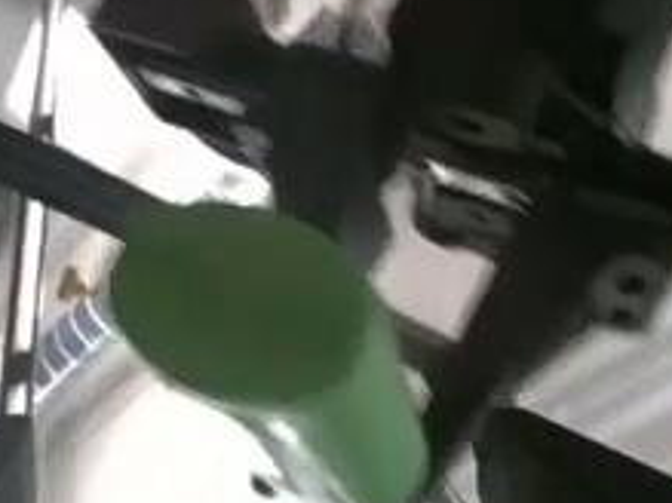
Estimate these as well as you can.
**How far is pixel (x=642, y=139) from me, looking through this camera? Reply in plain English.**
Close to 22 centimeters.

**How far back from the lens is pixel (x=615, y=384)? Reply in plain English.**
204 centimeters from the camera.

**Say whether pixel (x=547, y=277) is located less than 30 centimeters from the camera that shot this. Reply YES or NO.**
YES

**Is pixel (x=382, y=188) less than 10 centimeters out from the lens? Reply YES or NO.**
NO

**Quick one: how much further out is pixel (x=44, y=44) than pixel (x=265, y=115)? Reply in plain English.**
437 centimeters.

**the camera and pixel (x=538, y=157) less than 10 centimeters apart? Reply YES or NO.**
NO

**If you stretched a string from pixel (x=382, y=188) straight to pixel (x=642, y=139), how long would it be? Reply in plain English.**
Looks like 5 centimeters.

